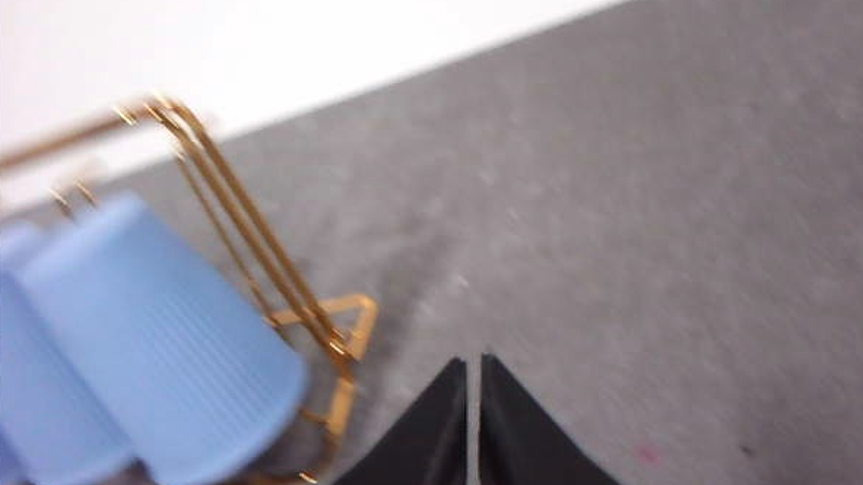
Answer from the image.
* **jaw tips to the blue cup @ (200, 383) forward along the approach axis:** 13 cm.
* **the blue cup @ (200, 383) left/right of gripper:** Left.
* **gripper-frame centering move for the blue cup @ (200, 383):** 11 cm left, then 9 cm down.
